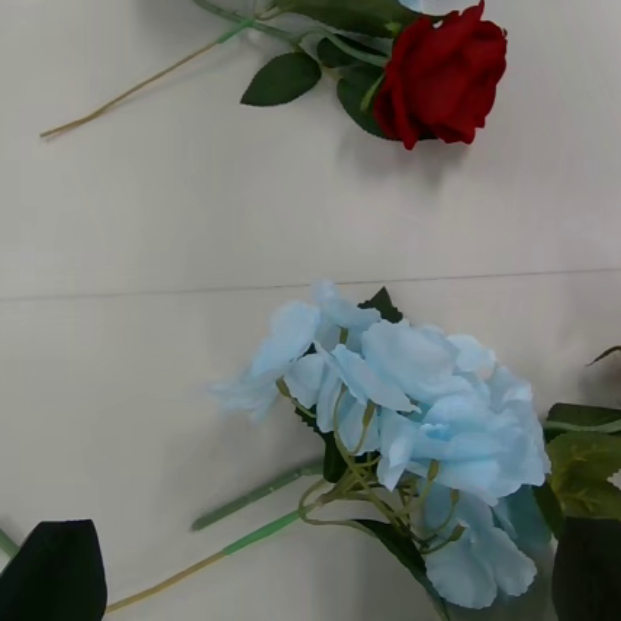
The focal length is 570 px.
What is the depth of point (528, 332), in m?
0.322
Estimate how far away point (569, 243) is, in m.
0.339
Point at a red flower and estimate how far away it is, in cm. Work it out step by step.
Pixel: (451, 80)
Edges: (421, 138), (466, 11)
Size in pixels = √((466 − 421)² + (138 − 11)²) = 135 px
Physical size ≈ 7.7 cm
Depth = focal length × physical size ÷ size in pixels = 570 × 7.7 ÷ 135 = 32.5 cm
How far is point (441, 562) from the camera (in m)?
0.251
